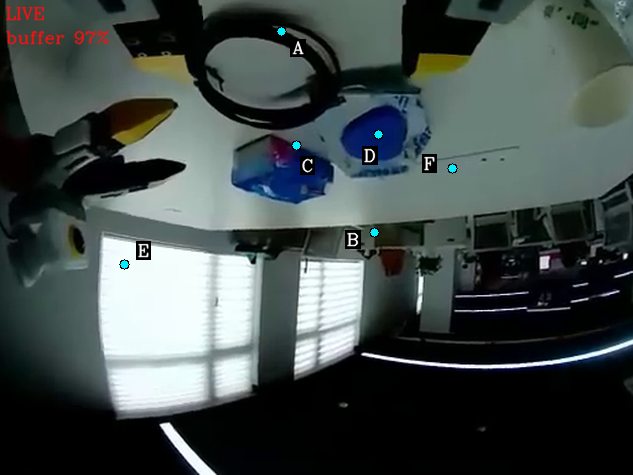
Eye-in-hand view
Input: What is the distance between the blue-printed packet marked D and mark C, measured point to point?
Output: I'd say 13.6 centimeters.
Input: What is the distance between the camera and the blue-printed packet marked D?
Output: Close to 26.1 centimeters.
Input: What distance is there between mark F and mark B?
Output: Just about 263.6 centimeters.
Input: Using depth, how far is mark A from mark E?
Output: Just about 236.0 centimeters.
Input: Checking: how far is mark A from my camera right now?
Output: Roughly 13.7 centimeters.
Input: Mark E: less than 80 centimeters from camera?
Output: no
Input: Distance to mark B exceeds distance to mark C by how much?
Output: Estimated 265.1 centimeters.
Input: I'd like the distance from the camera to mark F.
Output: The depth is 40.6 centimeters.
